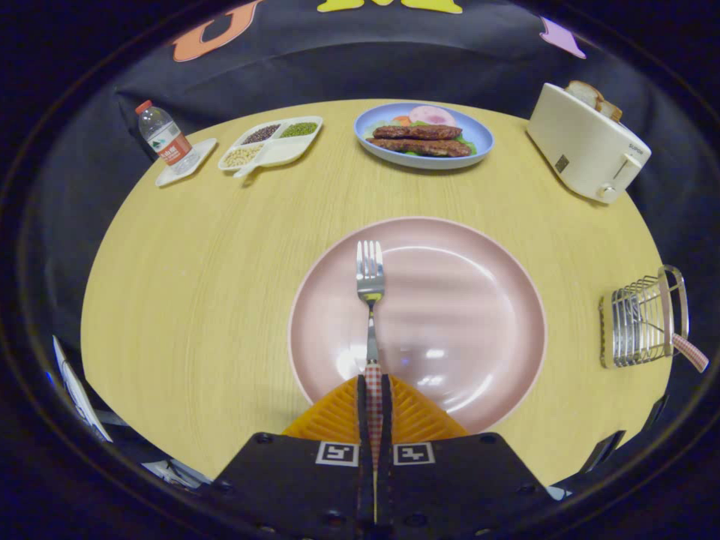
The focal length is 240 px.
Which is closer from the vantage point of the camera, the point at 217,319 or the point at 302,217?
the point at 217,319

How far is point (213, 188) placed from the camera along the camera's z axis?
29.6cm

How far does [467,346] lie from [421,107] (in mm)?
426

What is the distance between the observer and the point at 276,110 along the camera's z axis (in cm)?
42.4

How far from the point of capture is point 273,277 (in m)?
0.213

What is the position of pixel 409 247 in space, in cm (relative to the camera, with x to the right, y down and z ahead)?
(4.3, -2.2, 20.7)

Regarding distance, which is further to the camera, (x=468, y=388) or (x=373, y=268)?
(x=373, y=268)

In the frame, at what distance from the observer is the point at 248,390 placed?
161mm

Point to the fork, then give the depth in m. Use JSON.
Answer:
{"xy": [370, 300], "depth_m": 0.184}

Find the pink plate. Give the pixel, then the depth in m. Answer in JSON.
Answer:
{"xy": [481, 315], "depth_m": 0.173}

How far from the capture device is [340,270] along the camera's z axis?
0.194 metres

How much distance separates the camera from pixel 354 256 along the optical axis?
0.652ft

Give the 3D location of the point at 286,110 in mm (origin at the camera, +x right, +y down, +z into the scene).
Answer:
(-181, -417, 414)

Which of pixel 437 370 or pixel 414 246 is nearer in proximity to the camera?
pixel 437 370

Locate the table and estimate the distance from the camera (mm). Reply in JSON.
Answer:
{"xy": [196, 262], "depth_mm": 232}

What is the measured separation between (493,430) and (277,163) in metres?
0.410

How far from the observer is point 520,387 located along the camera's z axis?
0.131m

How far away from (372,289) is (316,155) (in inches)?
9.61

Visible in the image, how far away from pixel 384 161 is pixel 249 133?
27.6 cm

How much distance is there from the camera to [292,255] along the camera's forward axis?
0.224 meters

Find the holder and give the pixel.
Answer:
(639,322)
